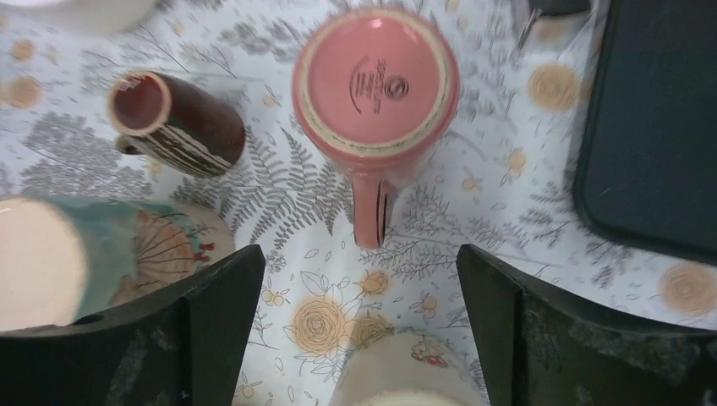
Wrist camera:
Sweeping across the image from its left edge, which of the pink mug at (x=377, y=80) or the brown cup would the gripper draw level with first?
the brown cup

After trading the spots of the brown cup and the pink mug, which way would the pink mug have moved in the picture, left or right?
left

